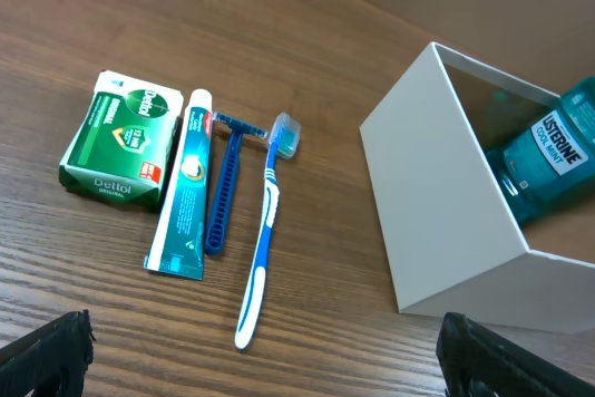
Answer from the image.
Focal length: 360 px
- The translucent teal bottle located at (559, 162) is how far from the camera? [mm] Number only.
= 304
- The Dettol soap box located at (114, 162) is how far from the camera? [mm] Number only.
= 205
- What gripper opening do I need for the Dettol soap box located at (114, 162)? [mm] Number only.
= 52
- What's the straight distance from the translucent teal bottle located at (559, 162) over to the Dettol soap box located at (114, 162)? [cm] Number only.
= 35.0
